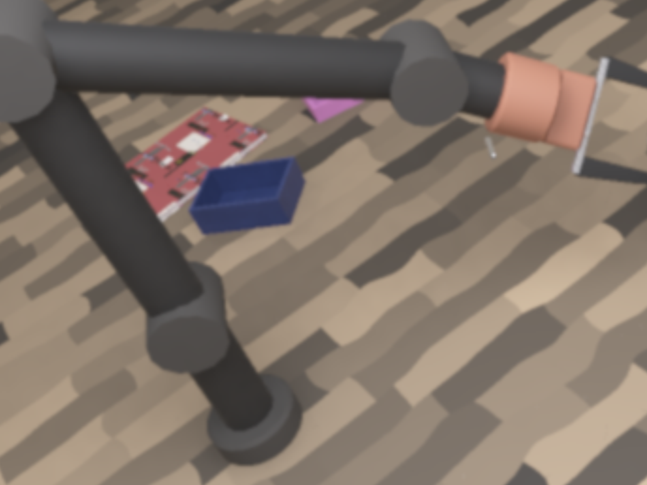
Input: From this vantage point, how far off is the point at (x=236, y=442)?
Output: Somewhere near 36.7 inches.
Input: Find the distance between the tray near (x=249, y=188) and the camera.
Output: 50.6 inches.
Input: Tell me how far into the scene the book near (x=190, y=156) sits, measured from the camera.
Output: Maybe 54.5 inches.
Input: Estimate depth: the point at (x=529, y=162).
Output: I'd estimate 44.4 inches.
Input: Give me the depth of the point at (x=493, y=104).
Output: Its depth is about 31.4 inches.
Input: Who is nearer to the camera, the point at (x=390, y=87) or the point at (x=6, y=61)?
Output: The point at (x=6, y=61) is nearer the lens.
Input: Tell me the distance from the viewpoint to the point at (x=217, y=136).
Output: I'd say 55.1 inches.
